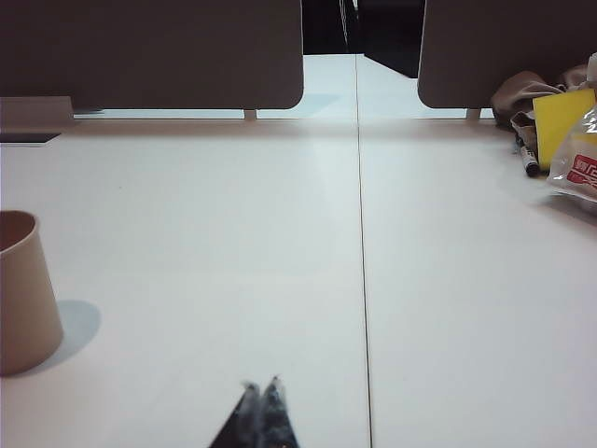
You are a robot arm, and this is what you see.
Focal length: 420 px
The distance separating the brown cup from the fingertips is 24.9 centimetres.
